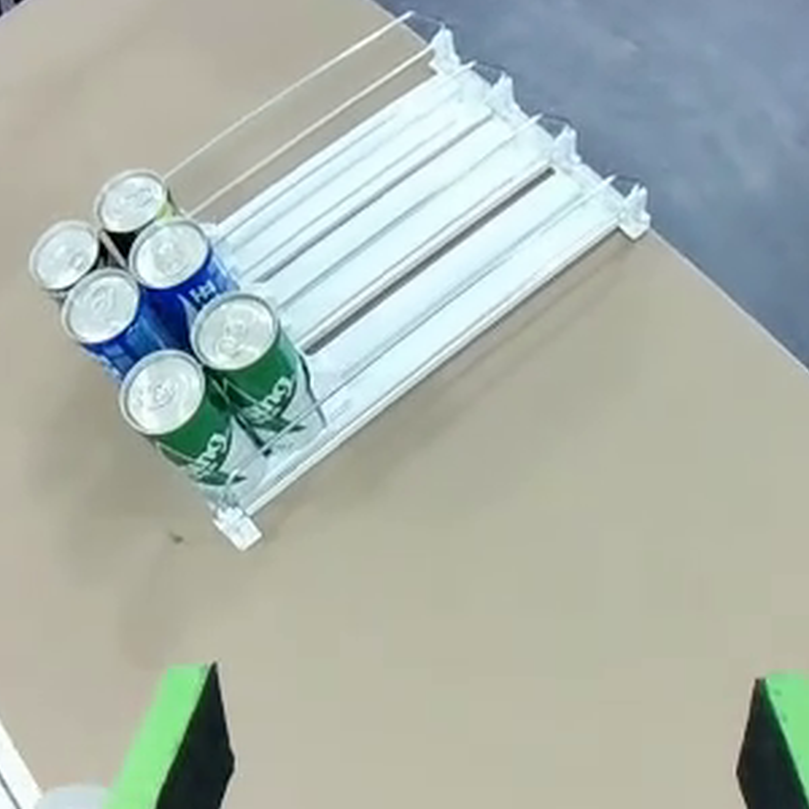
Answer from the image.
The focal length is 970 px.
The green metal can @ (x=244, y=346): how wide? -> 5.0 centimetres
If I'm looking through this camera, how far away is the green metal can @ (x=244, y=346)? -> 54.5 centimetres
